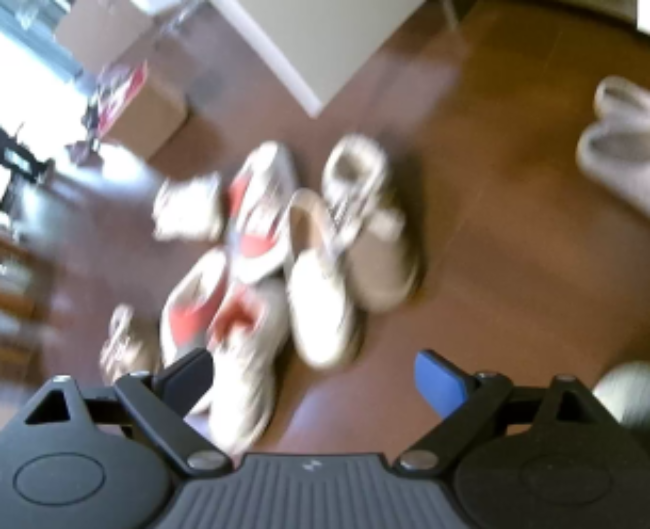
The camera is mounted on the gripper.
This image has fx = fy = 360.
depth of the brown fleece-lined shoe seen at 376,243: 44.3 cm.
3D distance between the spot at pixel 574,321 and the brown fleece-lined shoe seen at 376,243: 26.4 cm.
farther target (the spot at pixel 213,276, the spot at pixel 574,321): The spot at pixel 213,276.
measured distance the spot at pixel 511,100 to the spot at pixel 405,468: 59.3 cm.
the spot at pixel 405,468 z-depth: 5.8 cm.
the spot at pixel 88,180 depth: 129.4 cm.
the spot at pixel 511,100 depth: 48.5 cm.
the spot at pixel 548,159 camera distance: 42.6 cm.
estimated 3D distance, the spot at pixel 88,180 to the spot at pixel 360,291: 140.7 cm.
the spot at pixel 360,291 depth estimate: 45.5 cm.
